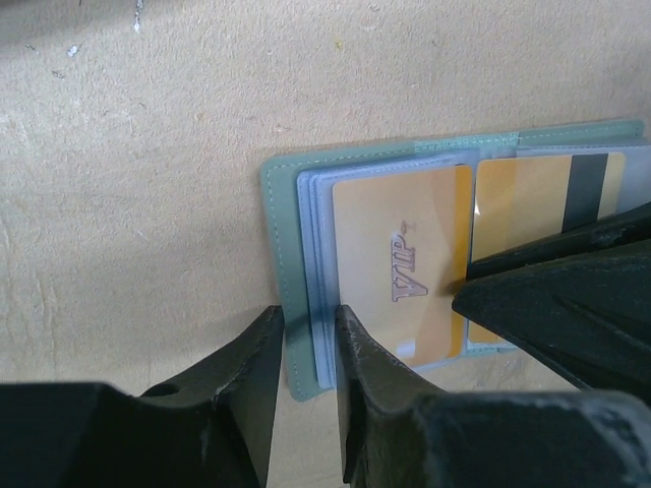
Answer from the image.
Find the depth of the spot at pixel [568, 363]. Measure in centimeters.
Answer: 14.0 centimeters
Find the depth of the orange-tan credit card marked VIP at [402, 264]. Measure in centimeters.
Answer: 15.9 centimeters
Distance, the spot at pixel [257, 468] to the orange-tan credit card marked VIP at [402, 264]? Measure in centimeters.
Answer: 9.5 centimeters
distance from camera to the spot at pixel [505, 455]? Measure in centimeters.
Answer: 3.0 centimeters
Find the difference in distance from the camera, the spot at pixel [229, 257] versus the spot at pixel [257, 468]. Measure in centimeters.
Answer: 6.2 centimeters
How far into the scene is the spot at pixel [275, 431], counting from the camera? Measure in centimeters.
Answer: 18.1 centimeters
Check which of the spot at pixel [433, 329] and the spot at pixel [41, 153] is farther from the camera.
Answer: The spot at pixel [433, 329]
